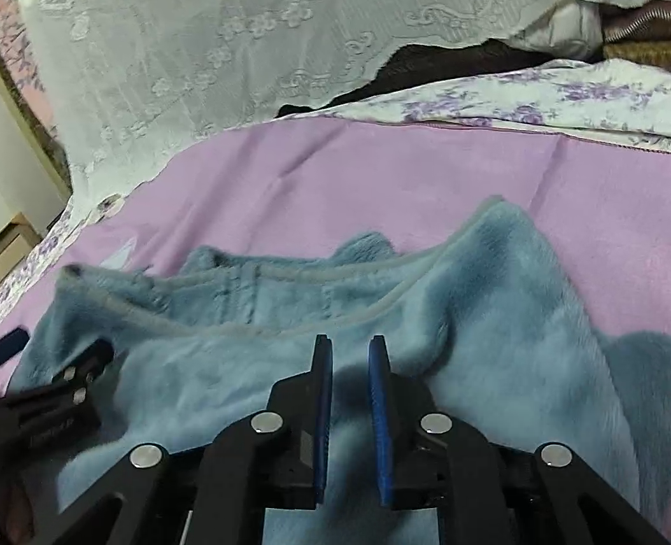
Next: the surface at x=509, y=372 or the surface at x=121, y=382, which is closer to the camera?
A. the surface at x=509, y=372
B. the surface at x=121, y=382
Answer:
A.
Looking at this photo, what's the depth of the surface at x=493, y=287?
A. 15.4 centimeters
B. 37.1 centimeters
C. 23.9 centimeters
Answer:
A.
Quick check: how far is the surface at x=551, y=191 from the surface at x=121, y=382?
A. 26.9 centimeters
B. 44.3 centimeters
C. 16.4 centimeters
Answer:
A.
Using depth, how far is the surface at x=576, y=142 from the surface at x=653, y=63?
A. 20.5 centimeters
B. 42.0 centimeters
C. 10.0 centimeters
D. 4.9 centimeters
Answer:
A.
Work out how far the surface at x=522, y=127 is from the surface at x=493, y=287.
A. 157.6 centimeters
B. 16.5 centimeters
C. 35.0 centimeters
D. 74.3 centimeters
Answer:
B.
What's the camera-distance offset of the surface at x=522, y=127 beyond the surface at x=576, y=142?
A. 11.6 centimeters
B. 3.9 centimeters
C. 6.8 centimeters
Answer:
B.
Out of the surface at x=551, y=191 and the surface at x=653, y=63, which one is the farther away?
A. the surface at x=653, y=63
B. the surface at x=551, y=191
Answer:
A.
